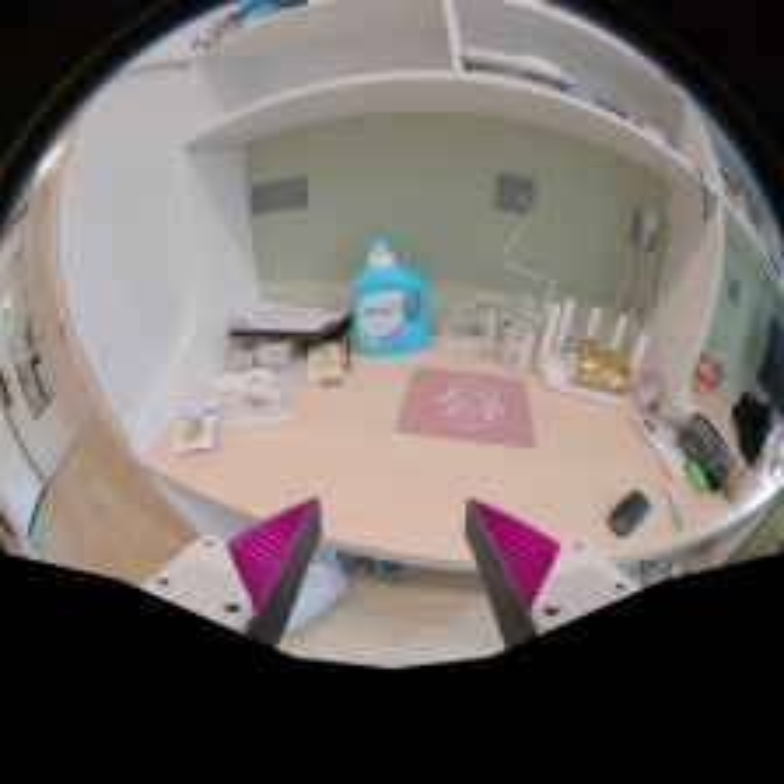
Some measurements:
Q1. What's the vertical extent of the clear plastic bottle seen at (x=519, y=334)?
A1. 178mm

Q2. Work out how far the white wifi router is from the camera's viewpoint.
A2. 658mm

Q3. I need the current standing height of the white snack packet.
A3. 24mm

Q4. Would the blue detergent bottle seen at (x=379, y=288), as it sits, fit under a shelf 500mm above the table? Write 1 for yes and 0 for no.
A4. 1

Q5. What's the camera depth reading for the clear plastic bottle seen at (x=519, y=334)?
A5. 628mm

